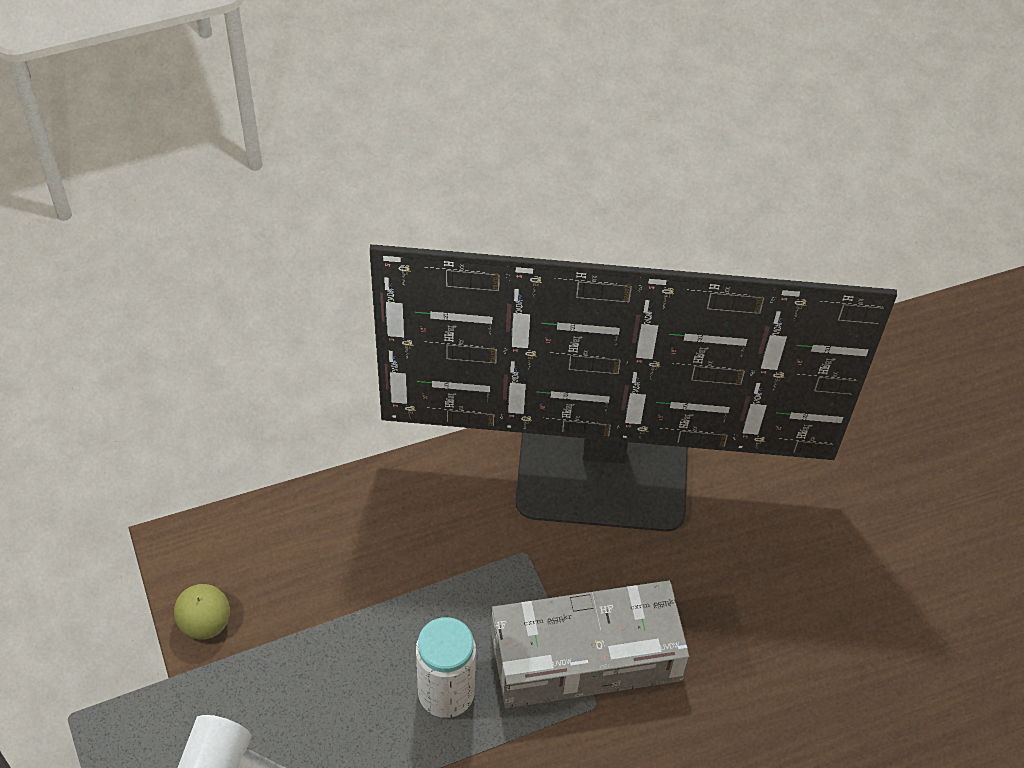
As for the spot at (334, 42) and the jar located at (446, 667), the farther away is the spot at (334, 42).
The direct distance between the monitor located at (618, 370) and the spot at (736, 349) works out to 15 cm.
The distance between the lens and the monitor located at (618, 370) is 198 cm.
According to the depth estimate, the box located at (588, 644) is 197 cm from the camera.
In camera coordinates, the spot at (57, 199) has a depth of 315 cm.
